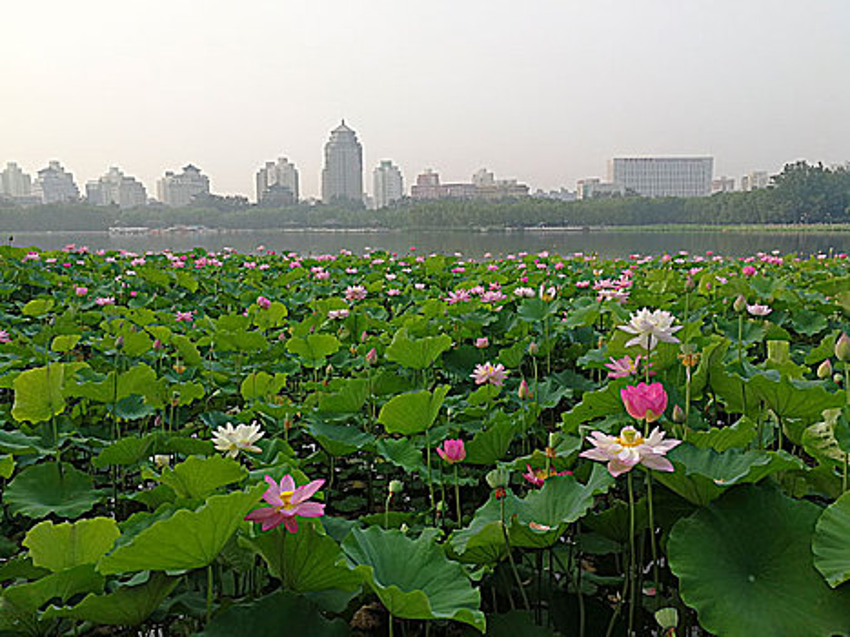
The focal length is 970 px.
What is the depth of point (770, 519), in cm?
219.1
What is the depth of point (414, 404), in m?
3.01
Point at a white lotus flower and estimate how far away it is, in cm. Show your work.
Position in the image: (650, 328)
Edges: (619, 328), (681, 326)
Apparent span = sqrt((681 - 619)**2 + (328 - 326)**2) = 62 px
Physical span ~ 17.5 cm
Distance from the camera = focal length * physical span / apparent span = 970 * 17.5 / 62 = 273.8 cm
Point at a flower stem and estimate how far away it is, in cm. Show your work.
Position in the image: (512, 557)
Edges: (499, 501), (526, 610)
Apparent span = sqrt((526 - 499)**2 + (610 - 501)**2) = 112 px
Physical span ~ 27.3 cm
Distance from the camera = focal length * physical span / apparent span = 970 * 27.3 / 112 = 236.4 cm
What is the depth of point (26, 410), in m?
3.22
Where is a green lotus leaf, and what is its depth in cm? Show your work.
Position in the image: (184, 535)
Edges: (104, 574), (264, 490)
Apparent span = sqrt((264 - 104)**2 + (574 - 490)**2) = 181 px
Physical span ~ 36.4 cm
Distance from the camera = focal length * physical span / apparent span = 970 * 36.4 / 181 = 195.1 cm
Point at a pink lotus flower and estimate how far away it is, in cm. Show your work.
Position in the image: (630, 450)
Edges: (579, 454), (677, 444)
Apparent span = sqrt((677 - 579)**2 + (454 - 444)**2) = 99 px
Physical span ~ 21.1 cm
Distance from the camera = focal length * physical span / apparent span = 970 * 21.1 / 99 = 206.7 cm
